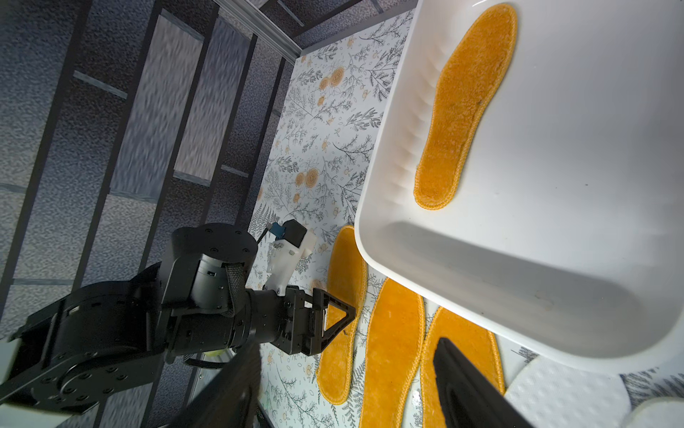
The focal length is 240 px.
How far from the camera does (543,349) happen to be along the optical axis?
15.6cm

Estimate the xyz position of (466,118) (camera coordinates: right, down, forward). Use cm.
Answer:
(14.3, -10.7, 28.2)

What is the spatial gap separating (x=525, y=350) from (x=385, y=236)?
0.551 feet

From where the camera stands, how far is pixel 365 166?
39.0cm

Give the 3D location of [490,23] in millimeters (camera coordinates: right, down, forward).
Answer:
(174, -215, 287)

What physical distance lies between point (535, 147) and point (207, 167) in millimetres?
633

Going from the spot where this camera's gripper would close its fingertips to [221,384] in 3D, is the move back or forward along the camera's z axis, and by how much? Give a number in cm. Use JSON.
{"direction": "back", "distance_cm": 2.3}

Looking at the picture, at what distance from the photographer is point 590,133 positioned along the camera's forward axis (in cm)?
21.1

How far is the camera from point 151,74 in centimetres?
48.7

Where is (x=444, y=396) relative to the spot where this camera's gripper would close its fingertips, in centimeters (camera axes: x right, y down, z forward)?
(3.7, 1.3, -0.4)

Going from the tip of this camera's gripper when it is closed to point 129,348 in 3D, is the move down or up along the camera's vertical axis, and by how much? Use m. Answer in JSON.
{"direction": "down", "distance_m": 0.046}

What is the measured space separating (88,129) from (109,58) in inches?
5.07

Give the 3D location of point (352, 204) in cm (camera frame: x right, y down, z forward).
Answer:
(1.3, -1.8, 39.3)

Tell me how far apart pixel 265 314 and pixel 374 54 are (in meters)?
0.43

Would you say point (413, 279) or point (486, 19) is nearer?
point (413, 279)

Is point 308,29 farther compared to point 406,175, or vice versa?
point 308,29

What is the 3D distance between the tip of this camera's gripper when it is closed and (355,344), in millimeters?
268

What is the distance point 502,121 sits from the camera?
10.36 inches

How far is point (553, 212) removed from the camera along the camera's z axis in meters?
0.22

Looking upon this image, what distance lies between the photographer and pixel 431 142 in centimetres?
30.7

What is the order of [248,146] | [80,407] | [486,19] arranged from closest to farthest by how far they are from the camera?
[80,407], [486,19], [248,146]

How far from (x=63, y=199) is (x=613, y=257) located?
0.77 metres

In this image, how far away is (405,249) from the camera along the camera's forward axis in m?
0.31

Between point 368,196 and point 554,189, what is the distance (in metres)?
0.18

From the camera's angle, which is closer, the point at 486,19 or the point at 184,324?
the point at 184,324

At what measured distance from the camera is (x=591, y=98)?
21.5 cm

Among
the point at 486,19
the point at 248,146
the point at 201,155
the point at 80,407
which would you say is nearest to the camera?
the point at 80,407
